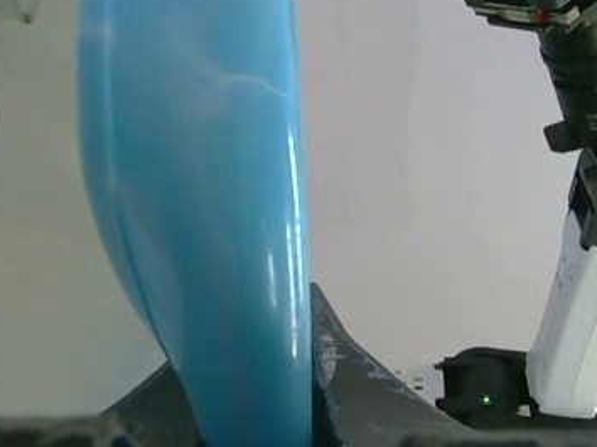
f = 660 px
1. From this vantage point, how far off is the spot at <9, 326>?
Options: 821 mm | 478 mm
478 mm
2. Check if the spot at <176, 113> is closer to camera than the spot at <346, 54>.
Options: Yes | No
Yes
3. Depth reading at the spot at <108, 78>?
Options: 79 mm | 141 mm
79 mm
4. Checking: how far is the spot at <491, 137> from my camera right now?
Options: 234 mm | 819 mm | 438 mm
819 mm
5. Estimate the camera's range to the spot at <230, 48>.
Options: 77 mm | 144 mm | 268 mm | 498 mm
77 mm
